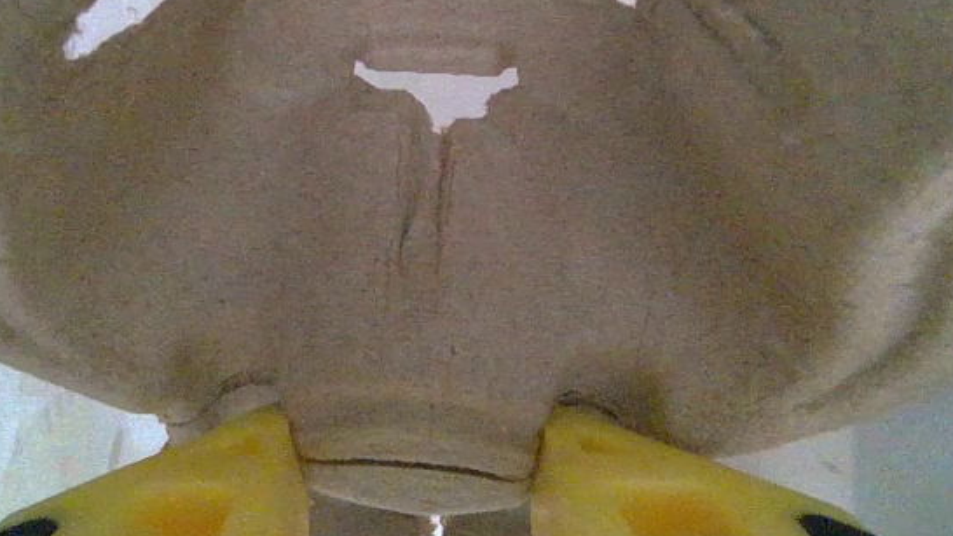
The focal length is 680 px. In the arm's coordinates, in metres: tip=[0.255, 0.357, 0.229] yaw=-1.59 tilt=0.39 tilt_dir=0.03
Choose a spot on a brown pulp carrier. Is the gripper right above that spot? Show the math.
Brown pulp carrier: at (431, 173)
Spot straight below the gripper: (423, 441)
Error right in the image ≈ 0.001 m
Error up in the image ≈ 0.037 m
Image right, in the arm's axes = (cos(yaw), sin(yaw)) = (cos(-1.59), sin(-1.59)) = (-0.019, -1.000)
Image up, in the arm's axes = (-sin(yaw), cos(yaw)) = (1.000, -0.019)
Move = error right × image right + error up × image up = 0.001 × (-0.019, -1.000) + 0.037 × (1.000, -0.019) = (0.037, -0.002) m
New position = tip + move = (0.255, 0.357) + (0.037, -0.002) = (0.292, 0.355) m
Distance to move = √(0.037² + (-0.002)²) = 0.037 m
Lined up (within 0.02 m)? 0.037 ≥ 0.02, so no
